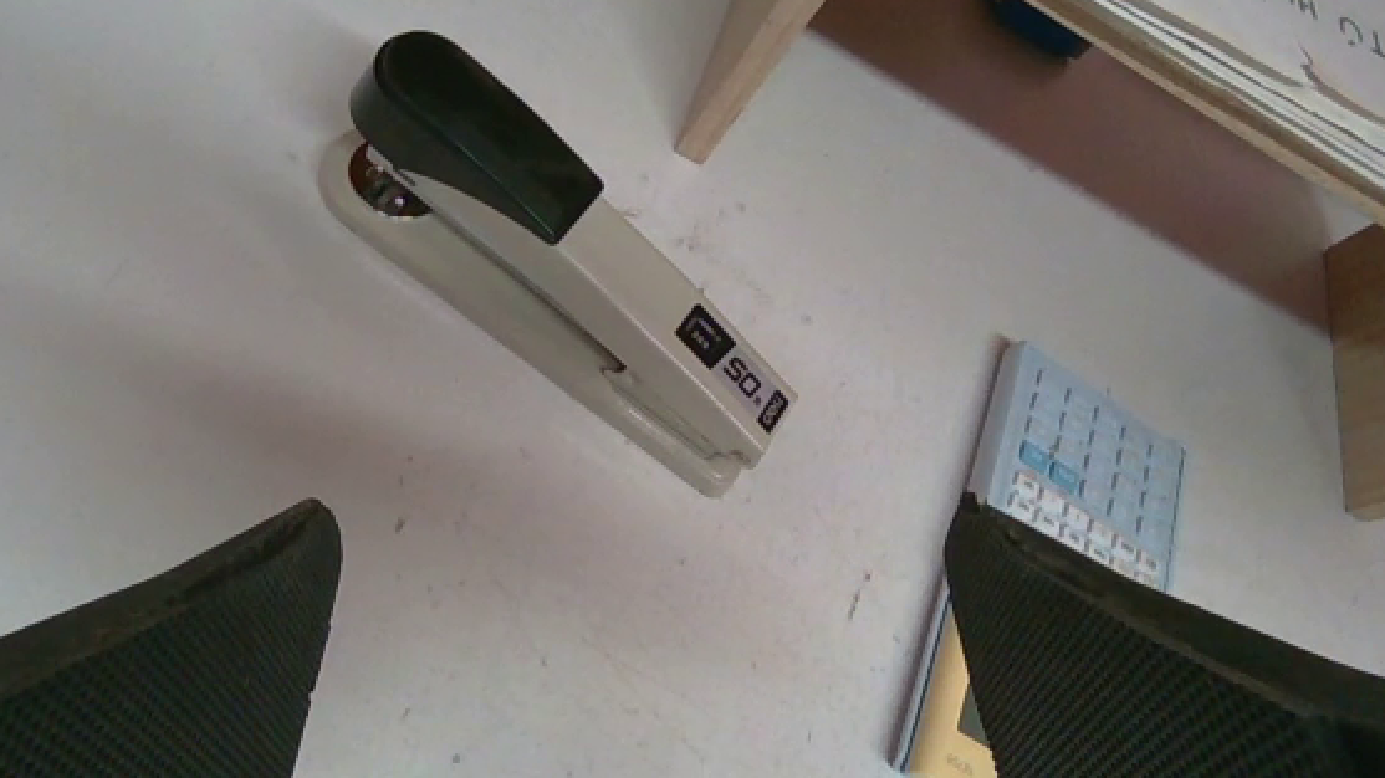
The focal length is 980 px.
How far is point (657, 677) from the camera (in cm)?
26.6
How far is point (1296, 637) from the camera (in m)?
0.368
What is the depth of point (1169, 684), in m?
0.082
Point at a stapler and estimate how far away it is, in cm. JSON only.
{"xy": [456, 180], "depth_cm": 24.6}
